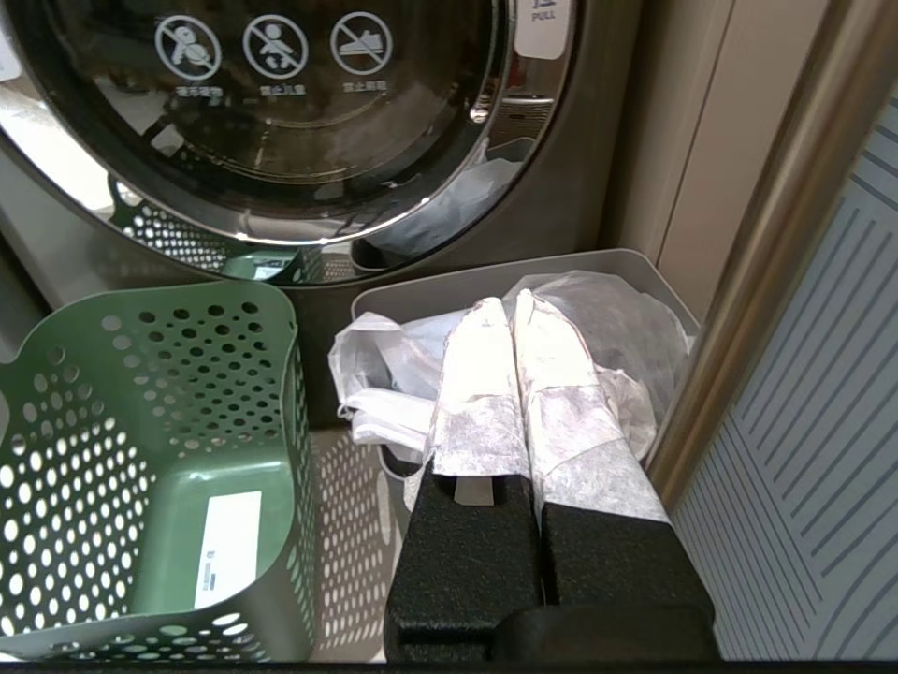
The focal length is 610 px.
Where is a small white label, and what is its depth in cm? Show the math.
Location: (231, 518)
Edges: (201, 546), (257, 553)
Apparent span = sqrt((257 - 201)**2 + (553 - 546)**2) = 56 px
Physical span ~ 7.5 cm
Distance = focal length * physical span / apparent span = 610 * 7.5 / 56 = 81.7 cm
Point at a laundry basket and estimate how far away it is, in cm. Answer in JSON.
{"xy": [123, 549], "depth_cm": 73.2}
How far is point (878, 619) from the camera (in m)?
0.29
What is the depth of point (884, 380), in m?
0.27
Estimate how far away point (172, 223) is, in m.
0.62
